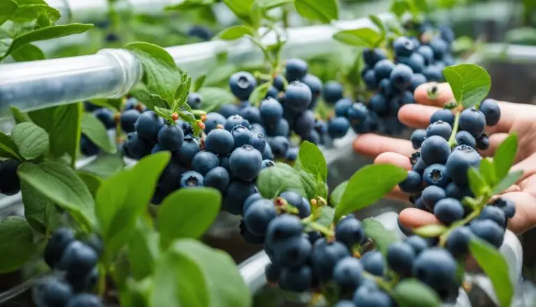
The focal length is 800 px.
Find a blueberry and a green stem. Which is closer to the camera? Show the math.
Blueberry: at (435, 268), depth ≈ 30.3 cm
Green stem: at (454, 129), depth ≈ 39.0 cm
Compare the depths: 30.3 < 39.0
Closer: blueberry
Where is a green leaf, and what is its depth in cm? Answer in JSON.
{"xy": [127, 199], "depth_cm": 30.8}
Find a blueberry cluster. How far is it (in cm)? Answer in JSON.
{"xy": [452, 172], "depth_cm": 35.4}
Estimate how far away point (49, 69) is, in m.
0.354
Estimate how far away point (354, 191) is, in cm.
33.2
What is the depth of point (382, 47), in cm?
51.0
